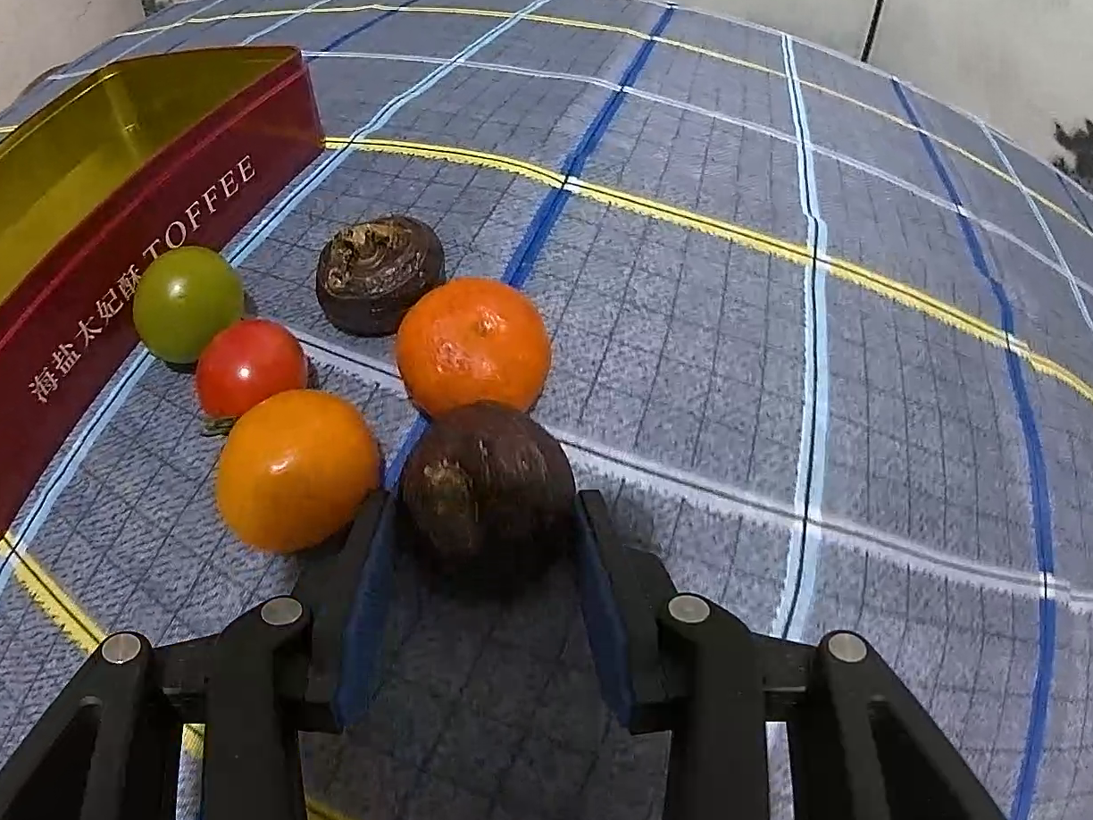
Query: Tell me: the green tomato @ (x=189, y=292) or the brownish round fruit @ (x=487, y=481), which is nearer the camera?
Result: The brownish round fruit
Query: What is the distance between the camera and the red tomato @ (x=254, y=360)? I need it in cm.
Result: About 12.7 centimeters
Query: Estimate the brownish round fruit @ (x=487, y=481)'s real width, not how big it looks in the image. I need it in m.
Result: About 0.036 meters
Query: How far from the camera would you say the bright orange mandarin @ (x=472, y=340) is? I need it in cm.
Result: About 12.6 centimeters
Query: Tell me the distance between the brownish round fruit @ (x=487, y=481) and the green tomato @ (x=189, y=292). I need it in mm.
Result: About 102 millimeters
